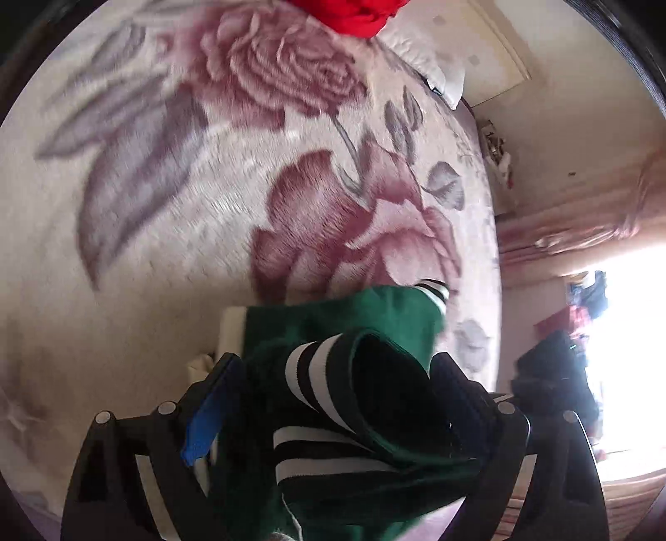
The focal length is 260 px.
dist the point at x=468, y=253 to the point at x=254, y=266, in millimetres? Answer in JSON.
Answer:
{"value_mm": 539}
dist the point at x=279, y=214 to the point at x=450, y=182, in millimetres? Answer in JSON.
Answer:
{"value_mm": 524}
dist the point at x=373, y=140 to the point at x=378, y=93, in millimetres? Answer in JSON.
Answer:
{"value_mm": 185}
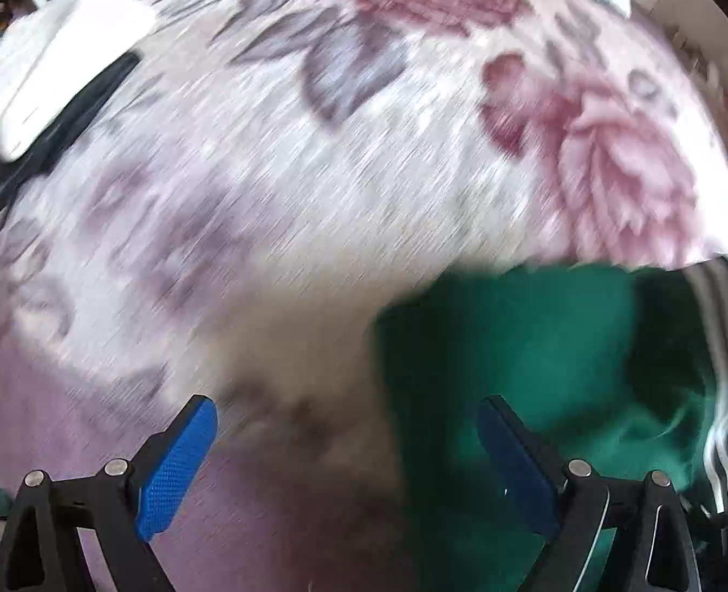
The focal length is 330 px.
dist the point at x=346, y=422 to the point at x=283, y=226, in millimetres? Answer in JSON.
Answer:
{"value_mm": 158}
dist the point at x=281, y=362 to the point at x=72, y=228, in millimetres? Answer in JSON.
Answer:
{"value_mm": 271}
dist the point at x=81, y=395 to the point at x=537, y=201, in millimetres? Answer in JSON.
Answer:
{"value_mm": 459}
